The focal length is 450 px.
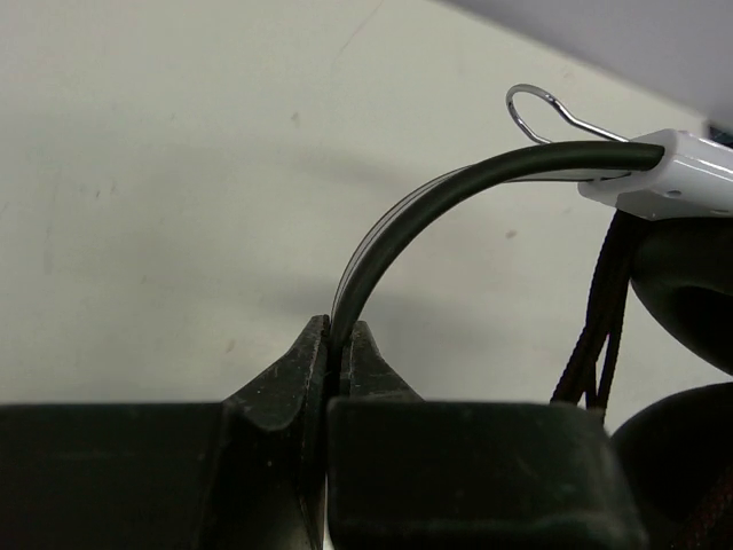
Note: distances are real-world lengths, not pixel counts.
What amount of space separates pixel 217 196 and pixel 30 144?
11.5 cm

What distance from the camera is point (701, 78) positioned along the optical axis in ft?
1.570

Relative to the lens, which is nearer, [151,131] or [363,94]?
[151,131]

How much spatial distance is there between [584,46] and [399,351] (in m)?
0.380

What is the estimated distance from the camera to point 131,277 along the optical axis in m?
0.281

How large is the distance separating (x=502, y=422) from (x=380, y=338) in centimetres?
29.4

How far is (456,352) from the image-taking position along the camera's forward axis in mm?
344

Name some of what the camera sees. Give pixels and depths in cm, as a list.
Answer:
- headphones (676, 173): 11.7 cm
- thin black headband (458, 189): 11.6 cm

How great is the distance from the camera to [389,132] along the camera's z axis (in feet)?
1.196

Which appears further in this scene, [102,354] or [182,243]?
[182,243]

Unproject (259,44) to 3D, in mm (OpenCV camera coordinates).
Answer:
(-76, -181, 343)

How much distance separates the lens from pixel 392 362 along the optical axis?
32.6 cm

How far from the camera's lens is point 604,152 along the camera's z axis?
0.383ft

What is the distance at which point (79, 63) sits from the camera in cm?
29.7

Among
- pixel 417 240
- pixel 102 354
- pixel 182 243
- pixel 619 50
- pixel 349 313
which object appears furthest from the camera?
pixel 619 50

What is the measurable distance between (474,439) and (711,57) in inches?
23.42

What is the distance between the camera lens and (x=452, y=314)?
1.148 ft

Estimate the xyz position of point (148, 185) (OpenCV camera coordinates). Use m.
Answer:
(-0.139, -0.062, 0.296)
